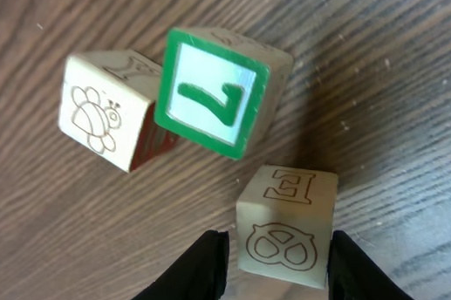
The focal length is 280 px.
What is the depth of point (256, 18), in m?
0.096
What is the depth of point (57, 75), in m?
0.129
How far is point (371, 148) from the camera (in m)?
0.102
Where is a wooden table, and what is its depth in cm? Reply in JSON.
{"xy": [441, 119], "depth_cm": 9.2}
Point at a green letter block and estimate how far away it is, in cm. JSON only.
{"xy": [241, 119], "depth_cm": 7.8}
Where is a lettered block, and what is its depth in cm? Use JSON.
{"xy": [287, 223], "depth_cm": 8.9}
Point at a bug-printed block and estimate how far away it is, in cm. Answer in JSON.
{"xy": [98, 115], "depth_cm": 9.1}
